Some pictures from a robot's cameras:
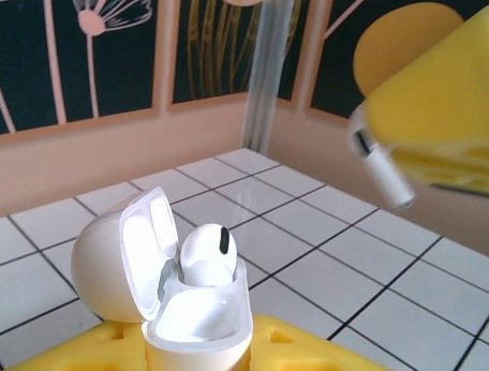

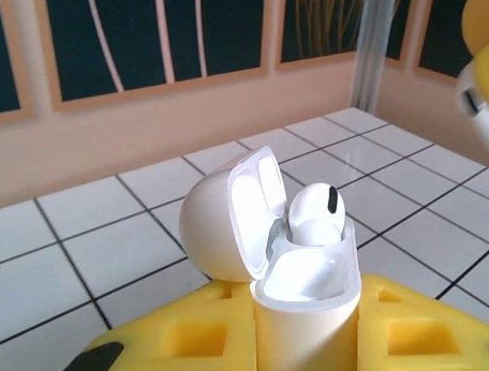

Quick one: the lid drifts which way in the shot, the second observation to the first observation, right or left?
Left.

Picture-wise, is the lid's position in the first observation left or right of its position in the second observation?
Left.

